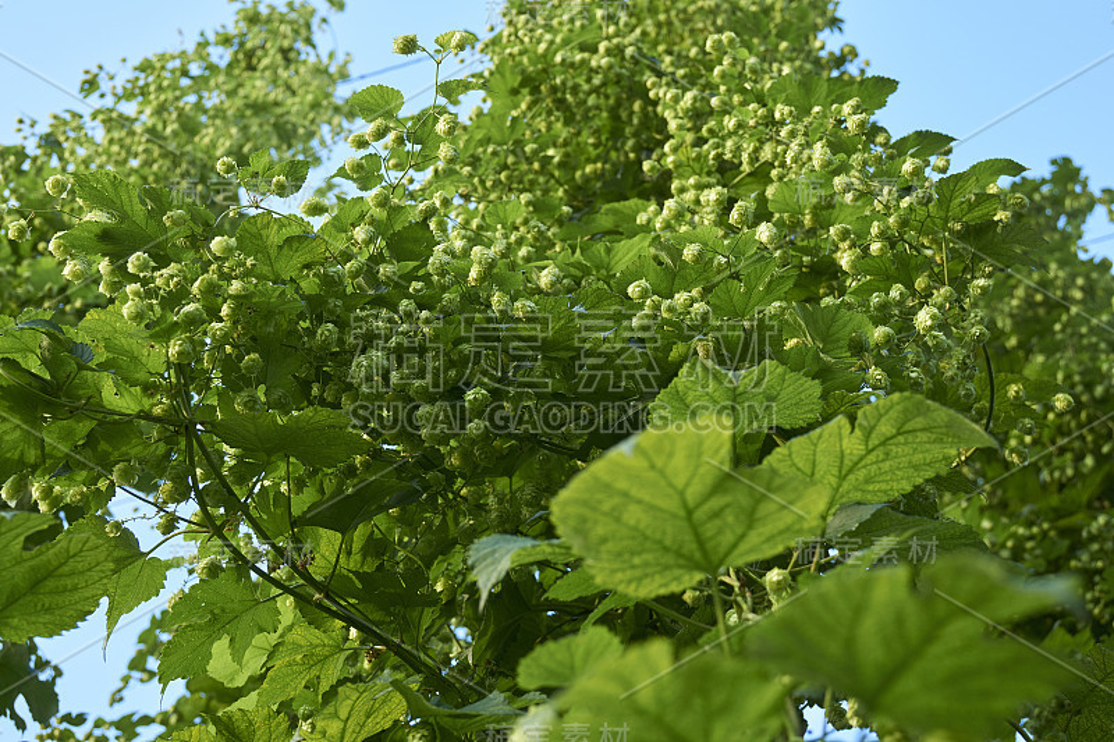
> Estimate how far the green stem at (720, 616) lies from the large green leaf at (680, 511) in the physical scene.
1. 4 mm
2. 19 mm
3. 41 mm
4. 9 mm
3.
